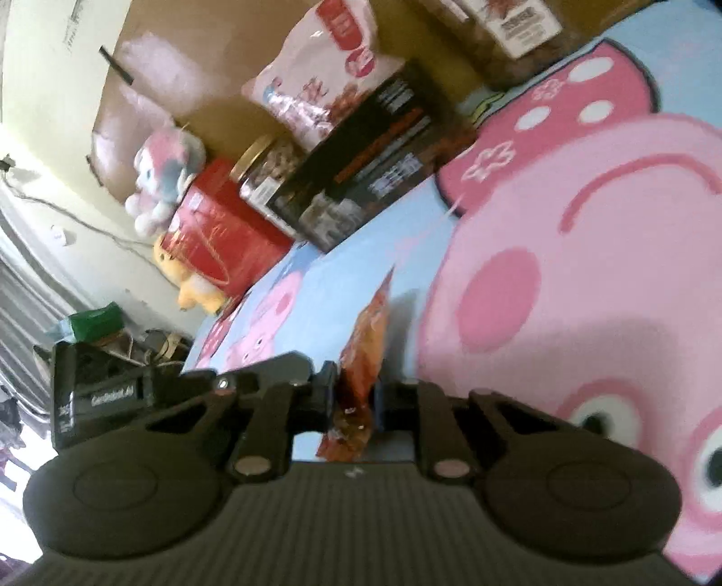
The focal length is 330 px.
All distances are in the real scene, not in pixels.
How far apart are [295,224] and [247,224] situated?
20.1 cm

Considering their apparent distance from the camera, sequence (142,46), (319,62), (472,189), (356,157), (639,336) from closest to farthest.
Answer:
(639,336)
(472,189)
(356,157)
(319,62)
(142,46)

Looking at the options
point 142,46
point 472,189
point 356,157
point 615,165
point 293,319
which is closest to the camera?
point 615,165

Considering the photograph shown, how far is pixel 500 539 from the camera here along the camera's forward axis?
3.6cm

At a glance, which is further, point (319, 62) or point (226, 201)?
point (226, 201)

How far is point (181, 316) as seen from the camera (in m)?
0.87

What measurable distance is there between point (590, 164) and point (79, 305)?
4.565 ft

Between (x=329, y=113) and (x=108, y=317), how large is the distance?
35.91 inches

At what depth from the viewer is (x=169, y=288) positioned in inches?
34.45

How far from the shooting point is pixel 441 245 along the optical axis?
0.19 meters

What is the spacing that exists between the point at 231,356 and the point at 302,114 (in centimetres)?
32.5

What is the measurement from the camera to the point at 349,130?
0.824ft

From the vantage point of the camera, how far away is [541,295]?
111 millimetres

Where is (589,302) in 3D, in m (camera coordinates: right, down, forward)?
(0.080, 0.005, 0.092)

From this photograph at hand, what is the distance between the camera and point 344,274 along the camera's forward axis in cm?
27.4

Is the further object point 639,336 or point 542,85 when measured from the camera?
point 542,85

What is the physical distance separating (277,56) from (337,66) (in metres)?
0.11

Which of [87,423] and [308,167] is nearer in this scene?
[87,423]

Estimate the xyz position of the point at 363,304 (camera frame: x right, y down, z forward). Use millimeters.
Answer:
(8, 10, 220)

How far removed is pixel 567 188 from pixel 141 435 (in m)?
0.18

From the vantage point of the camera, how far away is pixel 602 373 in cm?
7.7

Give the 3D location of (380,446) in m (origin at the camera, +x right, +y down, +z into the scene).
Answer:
(0.012, 0.063, 0.123)

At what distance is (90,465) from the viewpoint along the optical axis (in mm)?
44
